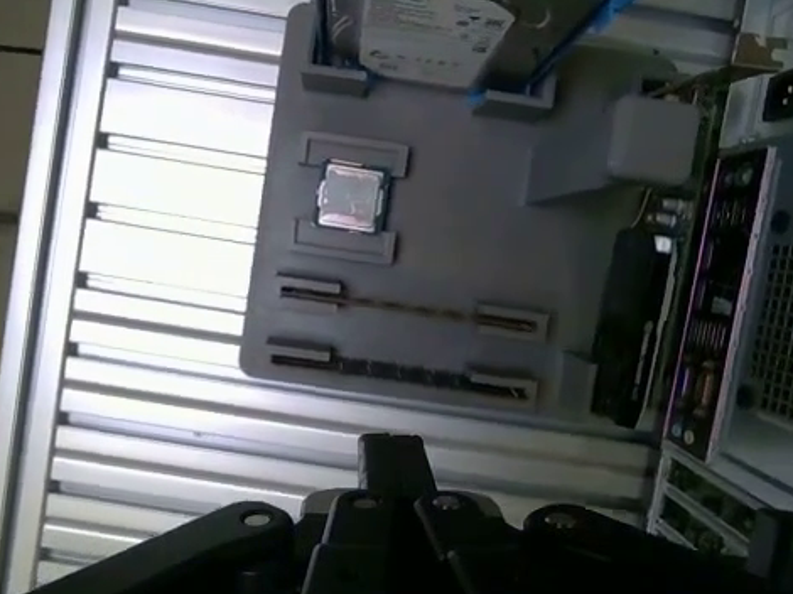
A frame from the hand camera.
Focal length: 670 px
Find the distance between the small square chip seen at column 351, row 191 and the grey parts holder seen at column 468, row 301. 3.4 inches
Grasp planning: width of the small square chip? 1.4 inches
